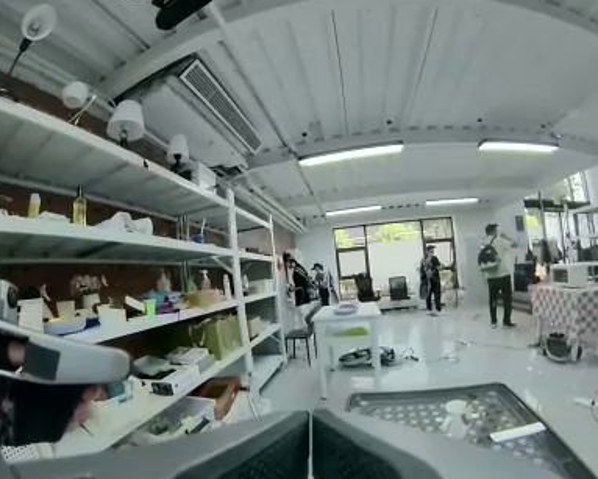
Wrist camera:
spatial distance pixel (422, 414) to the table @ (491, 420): 23 cm
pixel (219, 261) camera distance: 209 cm
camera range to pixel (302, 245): 628 cm
